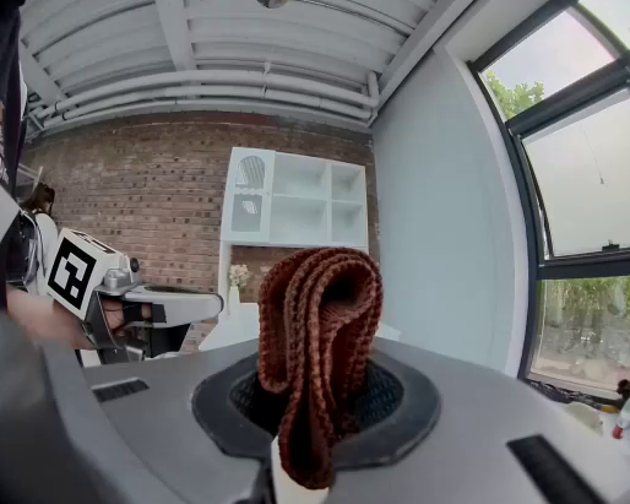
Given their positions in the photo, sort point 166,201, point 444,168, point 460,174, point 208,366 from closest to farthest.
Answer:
1. point 208,366
2. point 460,174
3. point 444,168
4. point 166,201

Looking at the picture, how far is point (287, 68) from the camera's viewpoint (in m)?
1.304

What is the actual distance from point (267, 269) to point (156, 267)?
935mm

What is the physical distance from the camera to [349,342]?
2.90 inches

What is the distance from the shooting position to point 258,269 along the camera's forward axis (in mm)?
1456

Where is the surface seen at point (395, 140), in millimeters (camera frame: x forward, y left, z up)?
(1444, -735, 1019)

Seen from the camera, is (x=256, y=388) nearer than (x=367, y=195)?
Yes

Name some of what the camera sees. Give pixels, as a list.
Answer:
- cloth (319, 320)

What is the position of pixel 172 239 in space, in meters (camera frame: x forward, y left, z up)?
(1.298, 1.159, 0.085)

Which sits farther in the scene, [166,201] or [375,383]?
[166,201]

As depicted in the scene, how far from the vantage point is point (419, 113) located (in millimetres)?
1110

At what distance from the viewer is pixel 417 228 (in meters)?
1.252

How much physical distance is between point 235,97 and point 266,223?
1311 mm

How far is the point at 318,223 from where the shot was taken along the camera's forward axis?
1517mm

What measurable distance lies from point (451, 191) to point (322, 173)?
3.106 ft

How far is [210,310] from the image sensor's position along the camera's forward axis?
0.189m

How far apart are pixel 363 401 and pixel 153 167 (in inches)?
81.04

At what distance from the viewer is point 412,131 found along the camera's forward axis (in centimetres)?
122.3
